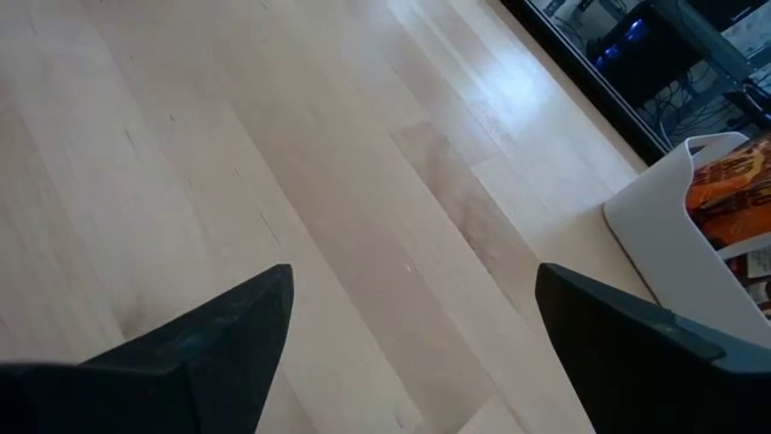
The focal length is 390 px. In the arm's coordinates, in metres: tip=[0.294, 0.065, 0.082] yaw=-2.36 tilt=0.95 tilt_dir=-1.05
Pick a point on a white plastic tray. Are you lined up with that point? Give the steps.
White plastic tray: pixel (694, 285)
Where the gripper would land if lowered vertically: (333, 354)
Offset right in the picture ≈ 0.273 m
Offset up in the picture ≈ 0.068 m
Picture right, in the arm's axes = (cos(yaw), sin(yaw)) = (cos(-2.36), sin(-2.36)) = (-0.710, -0.704)
Picture up, in the arm's axes = (-sin(yaw), cos(yaw)) = (0.704, -0.710)
Move = offset right * picture right + offset up * picture up = 0.273 * (-0.710, -0.704) + 0.068 * (0.704, -0.710) = (-0.146, -0.240) m
Goal = tip + move = (0.294, 0.065) + (-0.146, -0.240) = (0.148, -0.175) m
Length of the move = sqrt((-0.146)^2 + (-0.240)^2) = 0.281 m
Lined up (within 0.02 m)? 0.281 >= 0.02, so no
